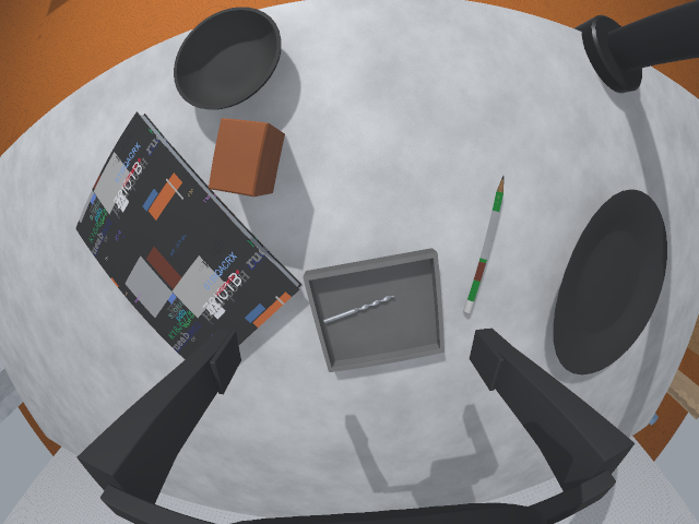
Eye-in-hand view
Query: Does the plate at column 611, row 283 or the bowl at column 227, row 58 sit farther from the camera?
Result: plate
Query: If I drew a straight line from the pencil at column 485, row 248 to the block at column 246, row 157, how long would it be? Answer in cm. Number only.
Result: 19
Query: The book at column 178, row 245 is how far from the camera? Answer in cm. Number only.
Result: 21
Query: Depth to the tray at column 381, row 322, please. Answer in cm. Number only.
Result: 24
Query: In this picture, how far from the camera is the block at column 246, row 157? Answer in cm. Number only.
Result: 16
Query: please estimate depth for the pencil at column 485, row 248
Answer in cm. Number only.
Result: 22
